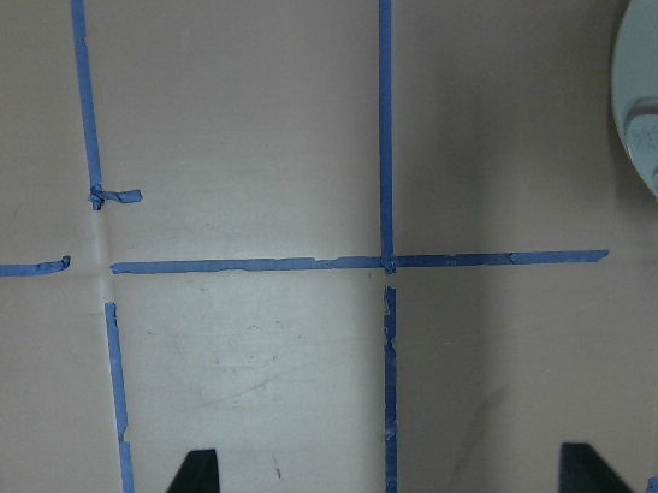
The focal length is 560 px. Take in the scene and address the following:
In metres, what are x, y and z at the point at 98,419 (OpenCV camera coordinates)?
(-0.206, 0.154, 0.498)

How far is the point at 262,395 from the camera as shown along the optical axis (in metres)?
0.491

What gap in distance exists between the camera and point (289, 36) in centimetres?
44.5

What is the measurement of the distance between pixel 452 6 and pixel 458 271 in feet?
0.696

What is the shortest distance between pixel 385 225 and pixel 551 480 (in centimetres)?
27.9

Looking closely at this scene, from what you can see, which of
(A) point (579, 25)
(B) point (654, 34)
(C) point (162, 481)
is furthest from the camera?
(C) point (162, 481)

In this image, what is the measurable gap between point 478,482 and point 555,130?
317 millimetres

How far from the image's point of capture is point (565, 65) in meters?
0.442

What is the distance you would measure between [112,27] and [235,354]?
28.5cm

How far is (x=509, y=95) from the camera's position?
447 mm

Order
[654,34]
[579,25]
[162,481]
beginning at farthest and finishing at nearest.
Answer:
[162,481], [579,25], [654,34]

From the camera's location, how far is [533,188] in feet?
1.501

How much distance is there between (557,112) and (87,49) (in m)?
0.381

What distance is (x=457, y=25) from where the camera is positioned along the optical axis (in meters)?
0.440

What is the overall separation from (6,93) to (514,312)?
1.501 feet

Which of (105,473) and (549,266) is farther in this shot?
(105,473)

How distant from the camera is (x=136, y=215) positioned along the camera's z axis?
470mm

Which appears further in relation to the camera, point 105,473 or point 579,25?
point 105,473

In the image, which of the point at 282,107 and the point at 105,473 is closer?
the point at 282,107

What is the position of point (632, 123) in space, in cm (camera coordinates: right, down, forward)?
(21.2, -8.7, 38.6)

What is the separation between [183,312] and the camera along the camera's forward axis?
1.580 feet

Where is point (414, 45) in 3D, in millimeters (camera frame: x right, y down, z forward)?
(68, -160, 443)

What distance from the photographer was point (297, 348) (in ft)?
1.586
